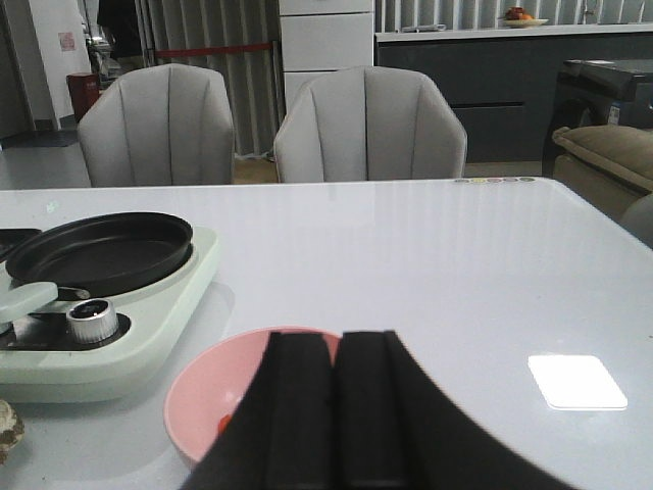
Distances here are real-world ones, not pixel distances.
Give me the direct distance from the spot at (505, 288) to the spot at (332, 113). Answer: approximately 87.5 cm
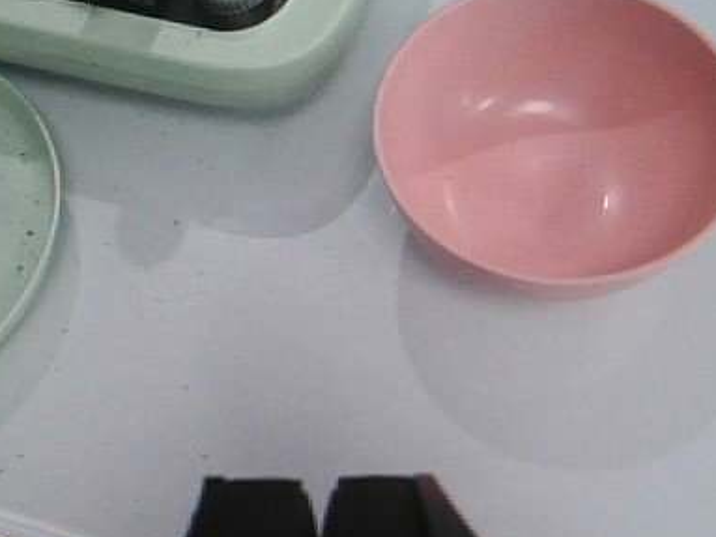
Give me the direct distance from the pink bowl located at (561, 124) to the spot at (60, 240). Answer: approximately 22.0 cm
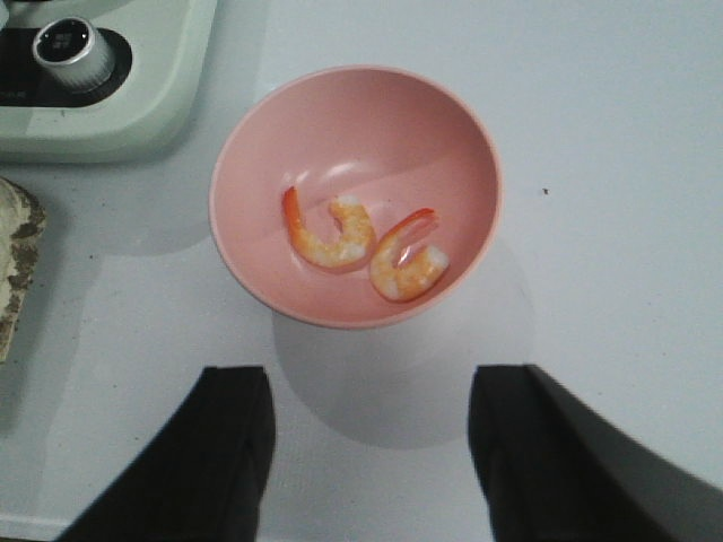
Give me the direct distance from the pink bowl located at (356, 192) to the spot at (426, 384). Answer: approximately 11.3 cm
